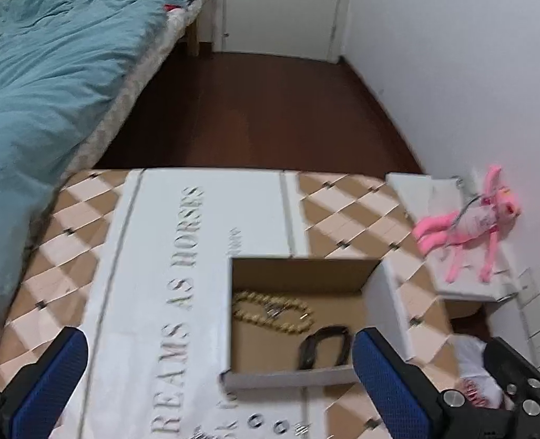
1. Which one is farther, camera-wise: the surface at (x=332, y=109) or the surface at (x=365, y=260)?
Options: the surface at (x=365, y=260) | the surface at (x=332, y=109)
the surface at (x=332, y=109)
2. Tell me which of the surface at (x=389, y=239) and the surface at (x=215, y=10) is more distant from the lens.
Options: the surface at (x=389, y=239) | the surface at (x=215, y=10)
the surface at (x=215, y=10)
3. Depth-wise, the surface at (x=88, y=433) or the surface at (x=371, y=93): which comes first?
Options: the surface at (x=88, y=433) | the surface at (x=371, y=93)
the surface at (x=88, y=433)
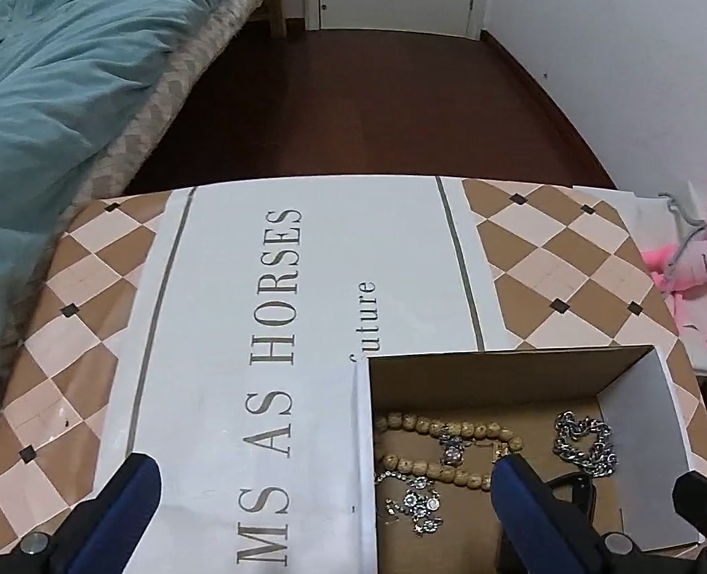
4. Which one is farther, camera-wise: the surface at (x=257, y=411) or the surface at (x=182, y=163)?
Options: the surface at (x=182, y=163) | the surface at (x=257, y=411)
the surface at (x=182, y=163)
5. Tell me which of the surface at (x=398, y=276) and the surface at (x=428, y=114) is more distant from the lens.
Options: the surface at (x=398, y=276) | the surface at (x=428, y=114)
the surface at (x=428, y=114)
6. Depth-wise, the surface at (x=592, y=92) or the surface at (x=148, y=411): which comes first?
Options: the surface at (x=148, y=411) | the surface at (x=592, y=92)
the surface at (x=148, y=411)
